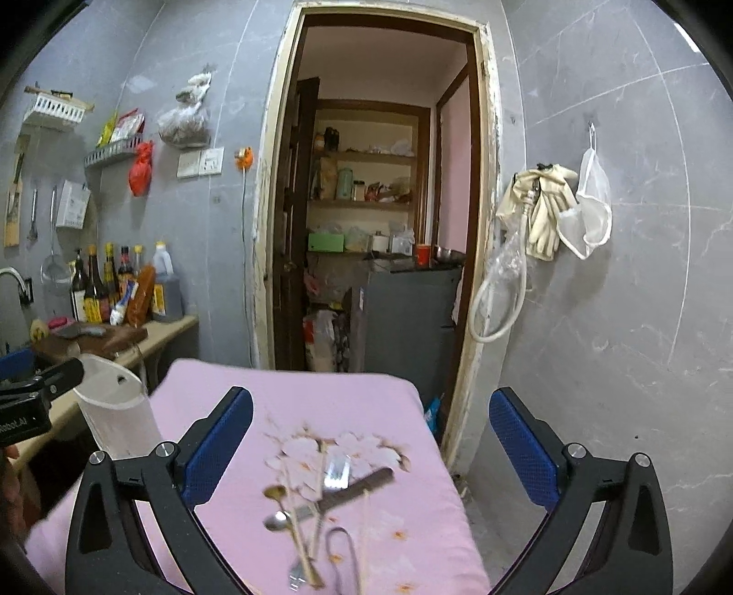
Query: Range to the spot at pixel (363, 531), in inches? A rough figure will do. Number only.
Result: 9
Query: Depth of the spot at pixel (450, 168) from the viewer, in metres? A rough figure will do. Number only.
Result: 1.55
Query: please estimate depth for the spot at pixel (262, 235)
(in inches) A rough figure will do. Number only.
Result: 31
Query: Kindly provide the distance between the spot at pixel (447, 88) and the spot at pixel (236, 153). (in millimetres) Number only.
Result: 1542
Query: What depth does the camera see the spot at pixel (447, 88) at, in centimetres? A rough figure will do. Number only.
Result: 140
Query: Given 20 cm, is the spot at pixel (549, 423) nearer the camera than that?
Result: No.
